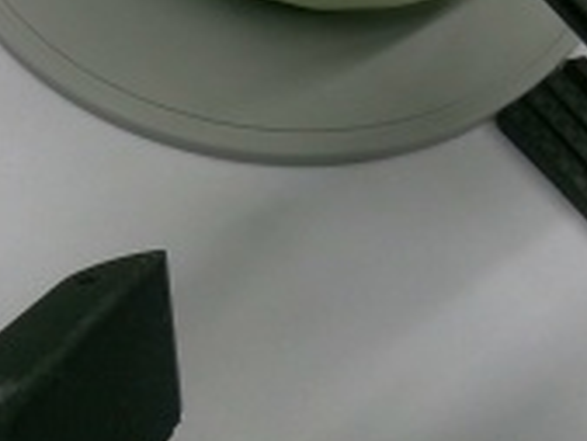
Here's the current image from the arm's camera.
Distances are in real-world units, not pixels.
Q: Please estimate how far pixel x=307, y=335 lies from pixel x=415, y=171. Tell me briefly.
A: About 0.04 metres.
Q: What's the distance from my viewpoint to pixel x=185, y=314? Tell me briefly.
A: It's 0.15 metres away.
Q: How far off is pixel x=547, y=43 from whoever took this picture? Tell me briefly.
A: The depth is 0.16 metres.
